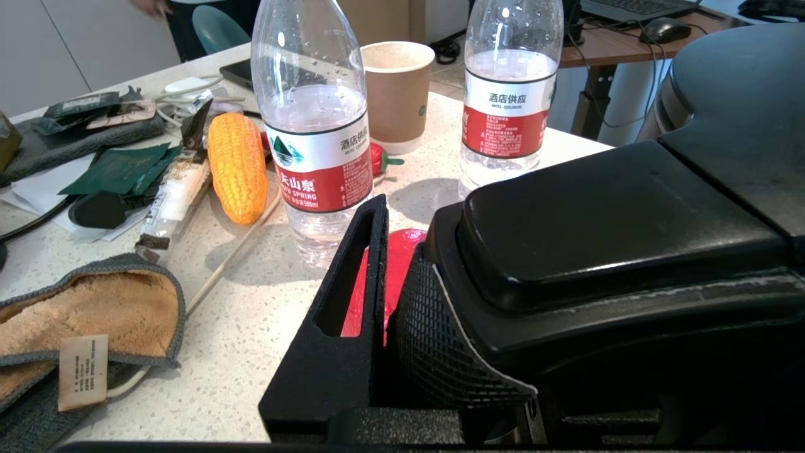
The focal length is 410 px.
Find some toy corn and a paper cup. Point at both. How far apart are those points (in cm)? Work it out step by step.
Toy corn: at (237, 166), depth ≈ 34.2 cm
Paper cup: at (396, 95), depth ≈ 37.6 cm
Gap in the image plane ≈ 15.0 cm
Depth gap = 37.6 - 34.2 = 3.4 cm
Distance = sqrt(gap in the image plane^2 + depth gap^2) = sqrt(15.0^2 + 3.4^2) = 15.4 cm
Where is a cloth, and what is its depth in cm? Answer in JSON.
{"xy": [81, 321], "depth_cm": 22.5}
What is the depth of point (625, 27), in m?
0.952
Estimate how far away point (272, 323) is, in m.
0.271
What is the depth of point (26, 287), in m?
0.298
